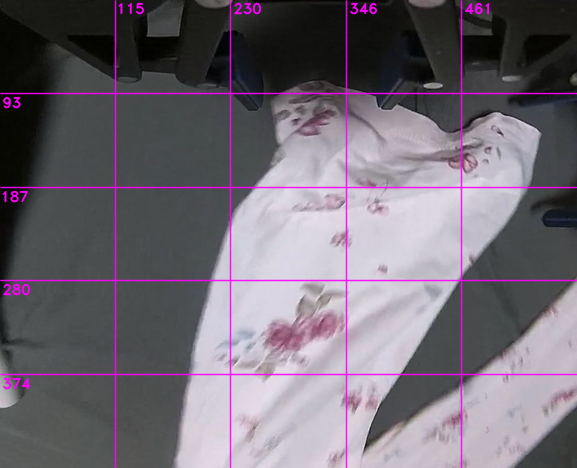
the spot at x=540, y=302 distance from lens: 31.2 cm
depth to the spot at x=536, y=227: 27.8 cm
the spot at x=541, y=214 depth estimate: 27.2 cm
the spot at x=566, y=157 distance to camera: 25.3 cm
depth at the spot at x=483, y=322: 31.1 cm
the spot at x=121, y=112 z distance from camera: 20.3 cm
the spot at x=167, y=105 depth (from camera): 20.5 cm
